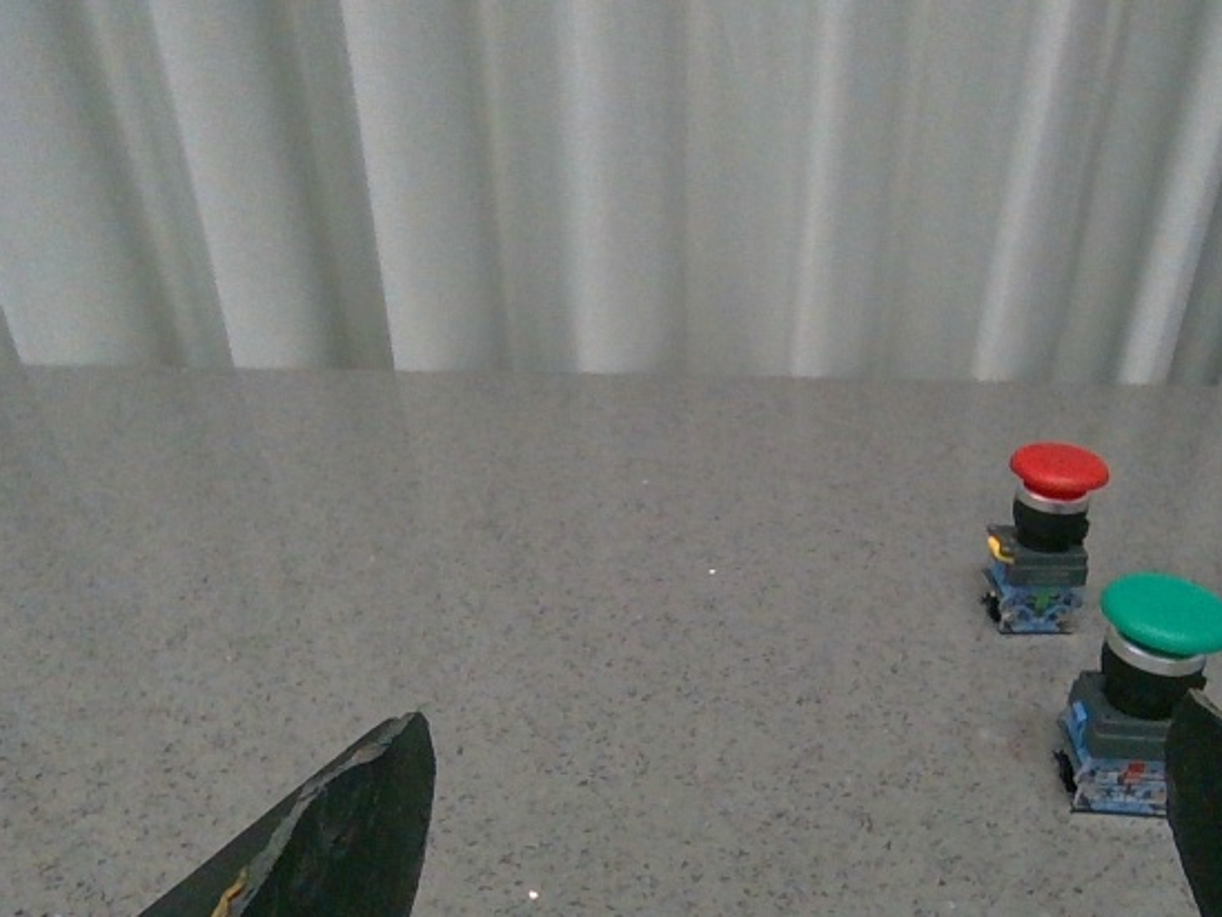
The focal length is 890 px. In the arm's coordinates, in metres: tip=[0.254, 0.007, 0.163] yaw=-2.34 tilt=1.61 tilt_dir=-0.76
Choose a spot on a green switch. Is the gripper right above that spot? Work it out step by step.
Green switch: at (1165, 624)
Going straight down, the gripper lands: below the image
Gap right in the image ≈ 0.129 m
Gap up in the image ≈ 0.140 m
Image right, in the arm's axes = (cos(yaw), sin(yaw)) = (cos(-2.34), sin(-2.34)) = (-0.696, -0.718)
Image up, in the arm's axes = (-sin(yaw), cos(yaw)) = (0.718, -0.696)
Move = gap right × image right + gap up × image up = 0.129 × (-0.696, -0.718) + 0.140 × (0.718, -0.696) = (0.011, -0.190) m
Goal = tip + move = (0.254, 0.007) + (0.011, -0.190) = (0.265, -0.183) m
Length of the move = √(0.011² + (-0.190)²) = 0.190 m
Lined up (within 0.02 m)? 0.190 ≥ 0.02, so no
